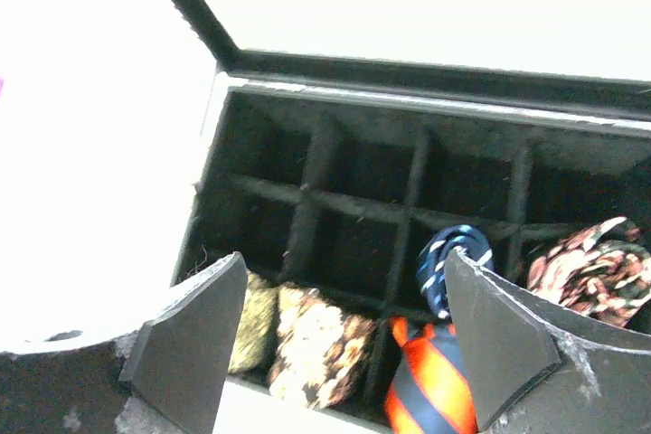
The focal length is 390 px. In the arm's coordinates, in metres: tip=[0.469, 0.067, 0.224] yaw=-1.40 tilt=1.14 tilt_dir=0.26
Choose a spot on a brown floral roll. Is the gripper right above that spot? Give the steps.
Brown floral roll: at (325, 336)
Going straight down, the gripper lands at: (389, 288)
Error right in the picture ≈ -0.040 m
Error up in the picture ≈ -0.035 m
Picture right, in the arm's axes = (cos(yaw), sin(yaw)) = (cos(-1.40), sin(-1.40)) = (0.170, -0.985)
Picture up, in the arm's axes = (-sin(yaw), cos(yaw)) = (0.985, 0.170)
Move = error right · picture right + error up · picture up = -0.040 · (0.170, -0.985) + (-0.035) · (0.985, 0.170) = (-0.041, 0.033) m
New position = tip + move = (0.469, 0.067) + (-0.041, 0.033) = (0.428, 0.100) m
Length of the move = √((-0.041)² + 0.033²) = 0.053 m
Lined up (within 0.02 m)? 0.053 ≥ 0.02, so no
